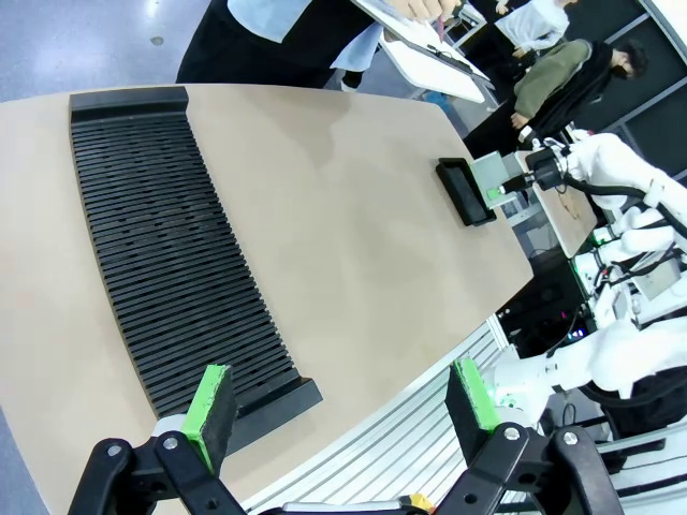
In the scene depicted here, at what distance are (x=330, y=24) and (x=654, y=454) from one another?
3.146 m

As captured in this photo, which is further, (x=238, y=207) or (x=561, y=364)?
(x=561, y=364)

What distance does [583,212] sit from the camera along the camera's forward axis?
223.3 centimetres

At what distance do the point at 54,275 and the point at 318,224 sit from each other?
39.8 centimetres

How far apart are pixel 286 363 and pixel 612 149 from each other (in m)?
0.766

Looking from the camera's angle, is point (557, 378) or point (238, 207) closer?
point (238, 207)

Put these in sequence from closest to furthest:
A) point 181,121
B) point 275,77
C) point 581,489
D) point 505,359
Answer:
point 581,489, point 181,121, point 275,77, point 505,359

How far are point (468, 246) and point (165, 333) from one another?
27.44 inches

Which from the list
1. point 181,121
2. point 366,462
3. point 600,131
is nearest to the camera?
point 181,121

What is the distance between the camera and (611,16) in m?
2.823

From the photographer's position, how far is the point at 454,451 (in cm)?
80.5

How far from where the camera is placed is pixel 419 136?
0.951m

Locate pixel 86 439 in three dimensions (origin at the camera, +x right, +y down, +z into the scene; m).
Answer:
(-0.258, 0.177, 0.302)

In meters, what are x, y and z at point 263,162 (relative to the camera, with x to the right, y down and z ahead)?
(-0.128, -0.162, 0.604)

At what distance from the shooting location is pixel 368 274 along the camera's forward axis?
64.4cm

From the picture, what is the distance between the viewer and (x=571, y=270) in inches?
68.71

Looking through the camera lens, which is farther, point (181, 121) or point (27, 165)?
point (181, 121)

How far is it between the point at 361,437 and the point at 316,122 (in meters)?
0.605

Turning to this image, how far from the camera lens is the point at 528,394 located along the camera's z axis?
91.0 centimetres

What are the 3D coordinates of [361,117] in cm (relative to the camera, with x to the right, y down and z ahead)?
(4.0, -32.4, 82.5)

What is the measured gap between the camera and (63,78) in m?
1.254

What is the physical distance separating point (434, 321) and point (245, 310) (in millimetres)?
376

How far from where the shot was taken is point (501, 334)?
1.101m
